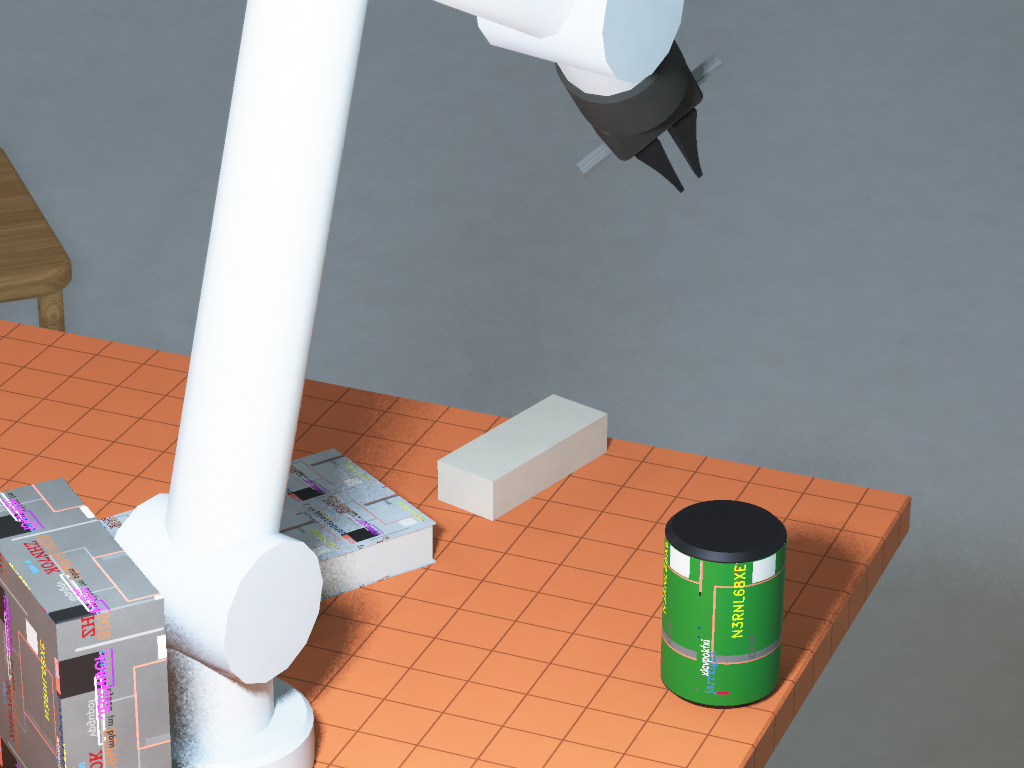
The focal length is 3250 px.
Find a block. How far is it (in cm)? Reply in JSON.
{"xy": [522, 457], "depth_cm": 222.1}
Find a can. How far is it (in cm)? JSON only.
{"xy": [723, 603], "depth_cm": 195.6}
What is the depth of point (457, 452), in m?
2.227
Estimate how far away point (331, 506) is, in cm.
215.8
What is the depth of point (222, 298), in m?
1.814
